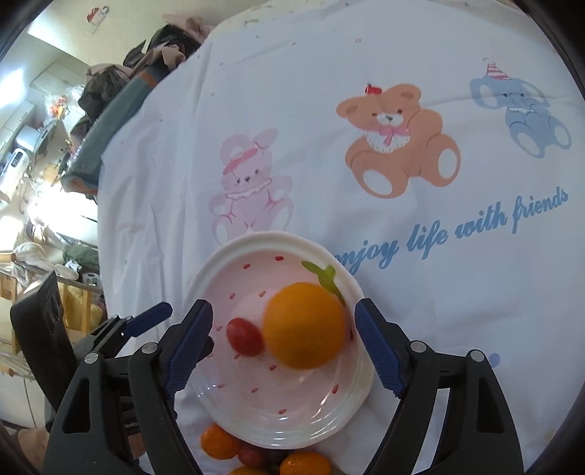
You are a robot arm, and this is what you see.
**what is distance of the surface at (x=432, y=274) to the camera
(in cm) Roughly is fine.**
Somewhere near 13 centimetres.

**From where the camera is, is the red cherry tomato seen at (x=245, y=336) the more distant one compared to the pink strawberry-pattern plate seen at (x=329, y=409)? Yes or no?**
yes

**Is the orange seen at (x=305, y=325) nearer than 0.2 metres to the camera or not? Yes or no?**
yes

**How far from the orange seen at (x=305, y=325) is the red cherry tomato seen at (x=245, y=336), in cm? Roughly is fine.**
Around 7 centimetres.

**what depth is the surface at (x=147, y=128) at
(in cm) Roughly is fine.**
I'd say 41 centimetres.

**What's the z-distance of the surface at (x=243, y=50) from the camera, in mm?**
That's 356 millimetres.

